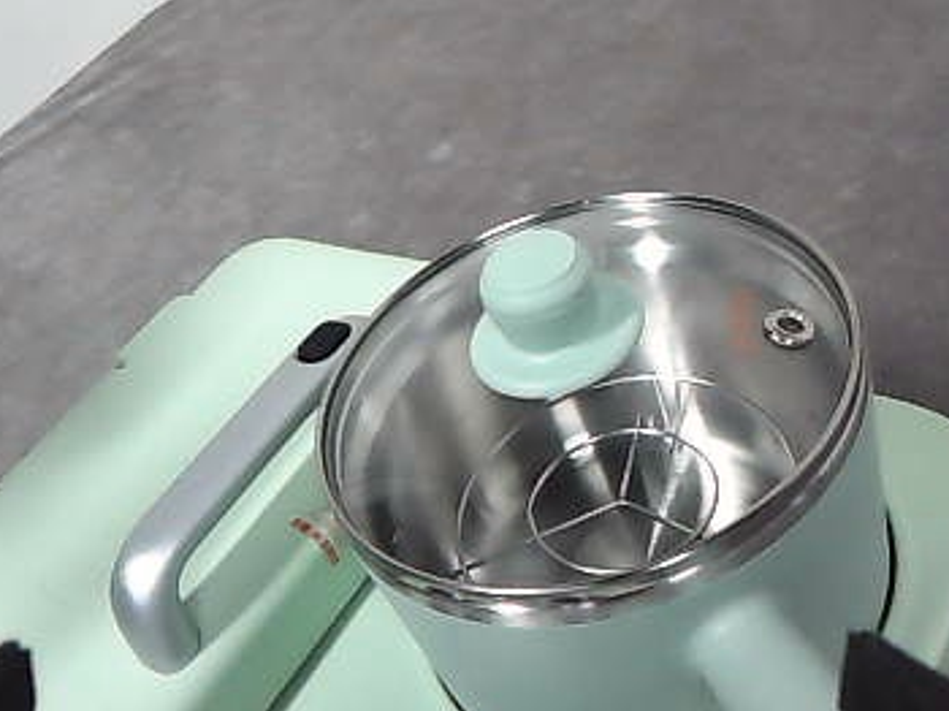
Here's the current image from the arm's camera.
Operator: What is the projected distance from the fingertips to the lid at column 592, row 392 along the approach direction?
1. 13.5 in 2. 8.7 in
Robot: 2.
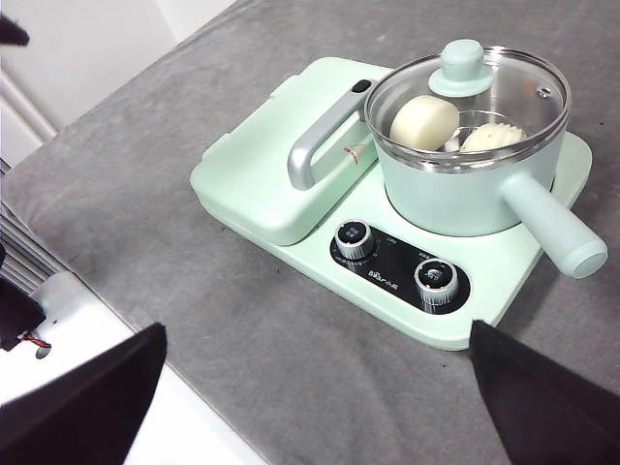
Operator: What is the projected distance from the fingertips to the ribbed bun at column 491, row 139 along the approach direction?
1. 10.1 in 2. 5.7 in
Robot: 1.
